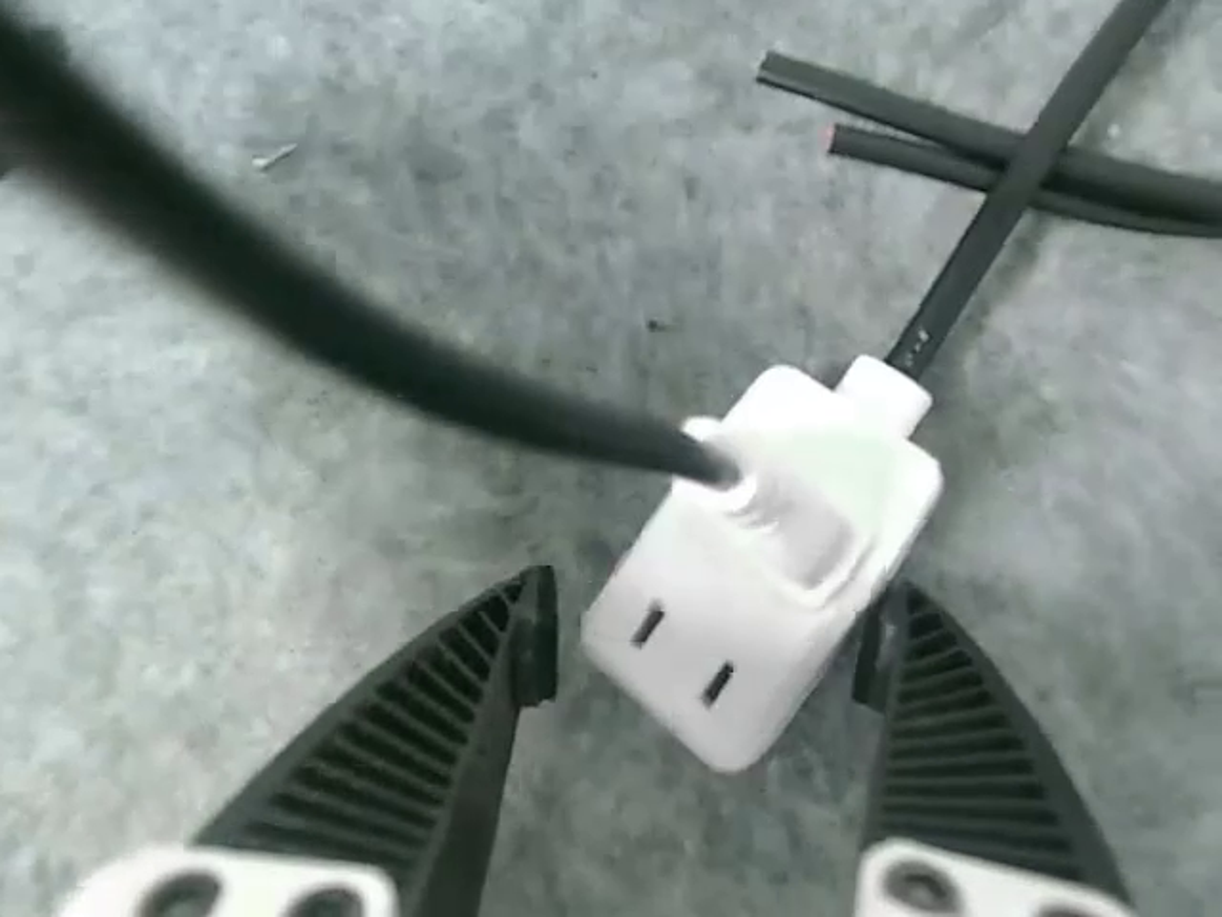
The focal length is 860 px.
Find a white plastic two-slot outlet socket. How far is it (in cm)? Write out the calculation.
Pixel: (764, 554)
Opposite edges: (643, 705), (886, 365)
Span in pixels = √((886 − 643)² + (705 − 365)²) = 418 px
True span ≈ 6.0 cm
Depth = focal length × true span ÷ span in pixels = 860 × 6.0 ÷ 418 = 12.3 cm
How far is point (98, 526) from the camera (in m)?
0.186
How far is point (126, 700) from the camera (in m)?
0.175
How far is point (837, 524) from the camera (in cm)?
11.3
